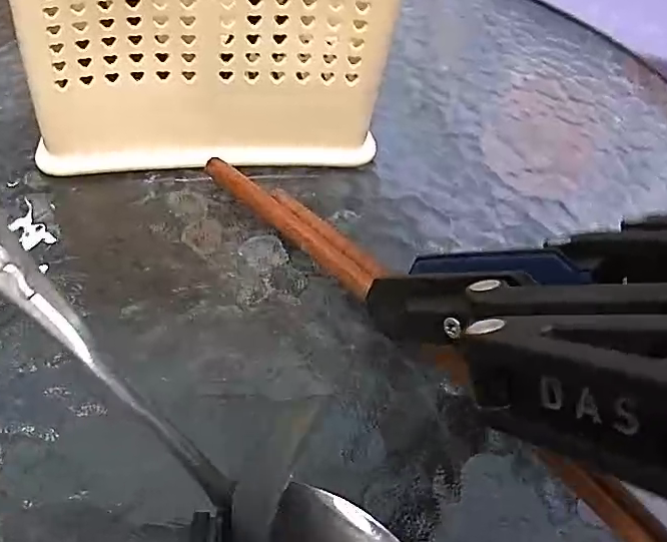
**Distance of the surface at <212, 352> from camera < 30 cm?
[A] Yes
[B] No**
[A]

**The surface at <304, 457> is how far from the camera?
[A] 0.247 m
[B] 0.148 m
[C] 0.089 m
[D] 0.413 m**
[B]

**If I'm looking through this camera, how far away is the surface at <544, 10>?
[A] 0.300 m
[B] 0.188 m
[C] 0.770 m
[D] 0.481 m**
[D]

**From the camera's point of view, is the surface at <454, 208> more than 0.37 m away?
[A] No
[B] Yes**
[A]

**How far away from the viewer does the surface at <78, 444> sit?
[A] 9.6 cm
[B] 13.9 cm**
[B]

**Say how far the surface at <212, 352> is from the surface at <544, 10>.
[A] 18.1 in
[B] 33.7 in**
[A]

